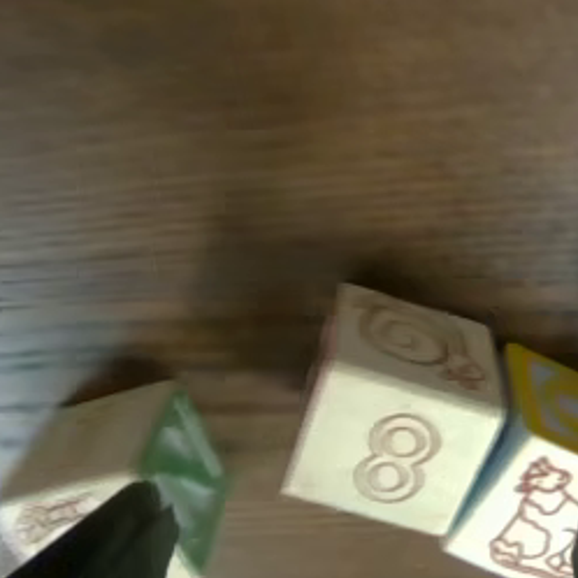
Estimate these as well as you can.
In the robot's view, is the pale wooden cube seen at (x=402, y=423) wider than 0.52 inches? -> Yep.
To be horizontally centred in the wrist-camera photo, does the pale wooden cube seen at (x=402, y=423) need to move right or left? -> Left.
